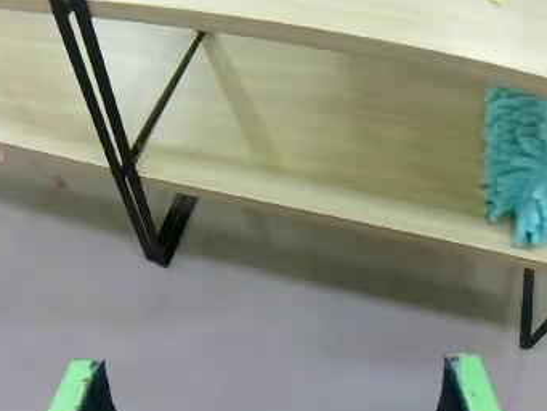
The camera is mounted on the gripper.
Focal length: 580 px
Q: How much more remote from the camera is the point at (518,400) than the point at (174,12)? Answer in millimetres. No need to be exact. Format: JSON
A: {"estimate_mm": 196}
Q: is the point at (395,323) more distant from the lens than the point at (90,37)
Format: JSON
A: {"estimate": true}
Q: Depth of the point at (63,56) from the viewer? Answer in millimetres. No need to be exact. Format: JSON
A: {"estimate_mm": 576}
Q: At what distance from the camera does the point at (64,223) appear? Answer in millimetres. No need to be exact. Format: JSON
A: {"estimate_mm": 647}
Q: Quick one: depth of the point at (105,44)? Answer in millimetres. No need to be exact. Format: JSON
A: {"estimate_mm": 588}
